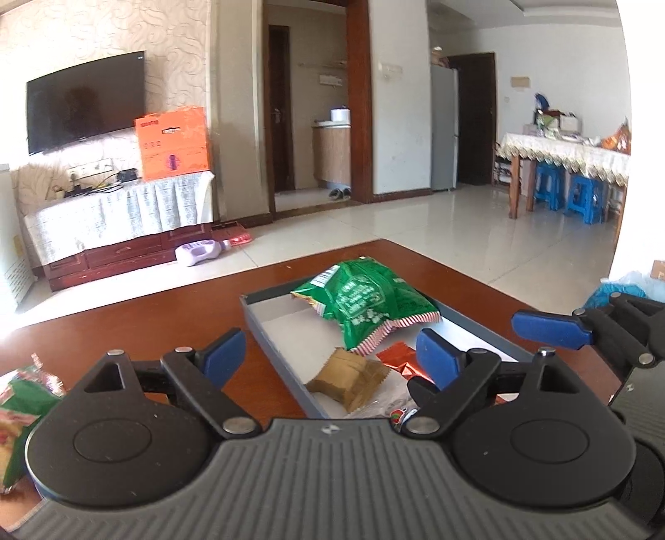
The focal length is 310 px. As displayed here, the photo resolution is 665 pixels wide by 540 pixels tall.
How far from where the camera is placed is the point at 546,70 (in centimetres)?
290.9

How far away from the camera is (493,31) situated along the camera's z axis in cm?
329.0

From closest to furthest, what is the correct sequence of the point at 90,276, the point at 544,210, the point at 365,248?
the point at 365,248 → the point at 90,276 → the point at 544,210

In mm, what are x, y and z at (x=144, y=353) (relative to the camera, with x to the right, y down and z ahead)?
(-217, 108, 299)

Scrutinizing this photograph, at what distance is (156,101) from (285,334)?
212.9 cm

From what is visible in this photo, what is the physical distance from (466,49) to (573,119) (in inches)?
84.41

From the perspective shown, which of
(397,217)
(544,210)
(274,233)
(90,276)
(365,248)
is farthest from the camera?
(544,210)

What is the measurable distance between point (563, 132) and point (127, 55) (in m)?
4.625

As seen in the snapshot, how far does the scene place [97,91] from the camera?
4.409ft

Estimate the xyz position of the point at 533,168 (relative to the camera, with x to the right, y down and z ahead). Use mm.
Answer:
(2096, -949, 2622)

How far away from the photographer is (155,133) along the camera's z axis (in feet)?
4.673

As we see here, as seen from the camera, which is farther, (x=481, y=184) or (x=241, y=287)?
(x=481, y=184)

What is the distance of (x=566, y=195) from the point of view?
9.763 feet

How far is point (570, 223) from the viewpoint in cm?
242.8

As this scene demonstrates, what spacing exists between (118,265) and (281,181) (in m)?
2.504

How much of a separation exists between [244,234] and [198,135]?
742mm

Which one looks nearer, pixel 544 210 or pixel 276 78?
pixel 544 210

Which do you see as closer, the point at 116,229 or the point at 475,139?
the point at 116,229

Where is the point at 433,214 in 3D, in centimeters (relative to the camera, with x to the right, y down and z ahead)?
(88.8, -40.1, 260.9)

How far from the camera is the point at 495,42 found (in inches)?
131.98

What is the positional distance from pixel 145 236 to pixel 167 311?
1529 millimetres

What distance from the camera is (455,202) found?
308.5 cm

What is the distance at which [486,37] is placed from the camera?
11.245ft
